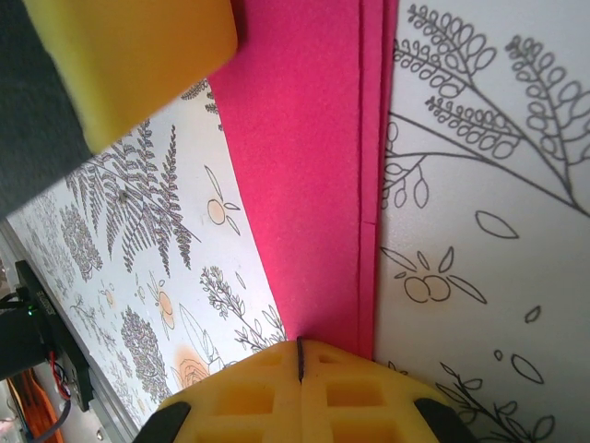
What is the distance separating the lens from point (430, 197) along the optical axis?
60 millimetres

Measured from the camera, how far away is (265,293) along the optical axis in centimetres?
10.0

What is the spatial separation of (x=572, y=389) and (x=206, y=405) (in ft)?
0.19

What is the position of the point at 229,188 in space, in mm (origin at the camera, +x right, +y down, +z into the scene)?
(-19, -9, 100)

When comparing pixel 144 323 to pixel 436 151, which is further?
pixel 144 323

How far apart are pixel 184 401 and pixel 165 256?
0.09m

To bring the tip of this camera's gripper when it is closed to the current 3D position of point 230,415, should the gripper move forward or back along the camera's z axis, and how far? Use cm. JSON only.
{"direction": "back", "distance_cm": 3.5}

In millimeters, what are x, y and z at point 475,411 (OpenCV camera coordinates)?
(32, 34, 65)

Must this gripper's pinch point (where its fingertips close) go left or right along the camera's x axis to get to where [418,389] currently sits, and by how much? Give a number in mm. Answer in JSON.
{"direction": "right", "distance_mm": 21}

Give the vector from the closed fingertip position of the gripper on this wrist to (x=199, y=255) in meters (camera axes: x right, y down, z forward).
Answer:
(-0.034, -0.024, 0.028)

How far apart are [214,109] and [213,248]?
0.04 m

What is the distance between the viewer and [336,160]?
2.78 inches

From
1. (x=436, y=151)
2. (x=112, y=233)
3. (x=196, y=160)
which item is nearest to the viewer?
(x=436, y=151)

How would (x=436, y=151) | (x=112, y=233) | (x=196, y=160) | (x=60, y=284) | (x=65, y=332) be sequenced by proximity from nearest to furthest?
(x=436, y=151), (x=196, y=160), (x=112, y=233), (x=60, y=284), (x=65, y=332)

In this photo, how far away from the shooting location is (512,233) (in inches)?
2.08

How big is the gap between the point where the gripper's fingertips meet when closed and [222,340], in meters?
0.04

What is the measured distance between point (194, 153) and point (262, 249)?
3.7 cm

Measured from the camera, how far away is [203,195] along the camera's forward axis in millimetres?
110

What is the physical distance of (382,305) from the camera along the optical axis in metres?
0.07

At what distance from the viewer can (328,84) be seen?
0.220ft

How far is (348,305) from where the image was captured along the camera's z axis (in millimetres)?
78

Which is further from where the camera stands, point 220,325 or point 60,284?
point 60,284

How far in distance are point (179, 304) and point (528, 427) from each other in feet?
0.39

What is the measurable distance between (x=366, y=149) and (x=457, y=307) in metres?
0.03

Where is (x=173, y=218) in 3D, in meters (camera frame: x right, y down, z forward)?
(-0.044, -0.001, 0.127)

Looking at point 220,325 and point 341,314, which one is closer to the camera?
point 341,314

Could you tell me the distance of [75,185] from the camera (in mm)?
203
